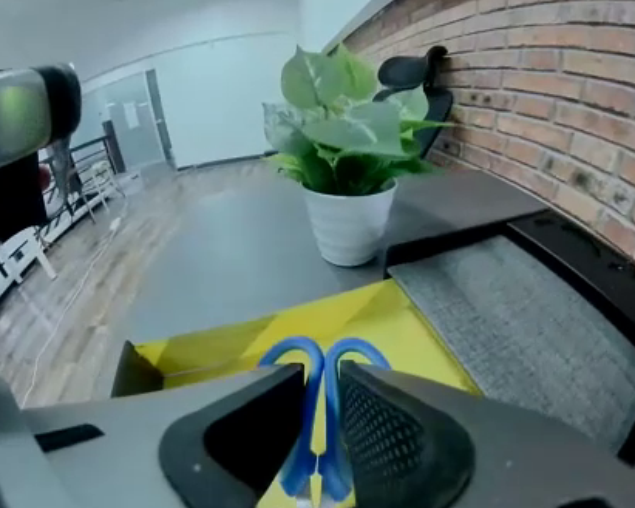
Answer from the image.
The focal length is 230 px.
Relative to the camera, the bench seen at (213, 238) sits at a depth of 0.36 meters.
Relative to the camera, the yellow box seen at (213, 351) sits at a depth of 0.17 meters.
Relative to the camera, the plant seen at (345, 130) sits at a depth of 0.13 meters.
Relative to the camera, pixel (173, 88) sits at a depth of 2.99 meters.
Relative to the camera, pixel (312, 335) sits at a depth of 0.20 meters.
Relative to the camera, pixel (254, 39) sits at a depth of 2.76 meters.
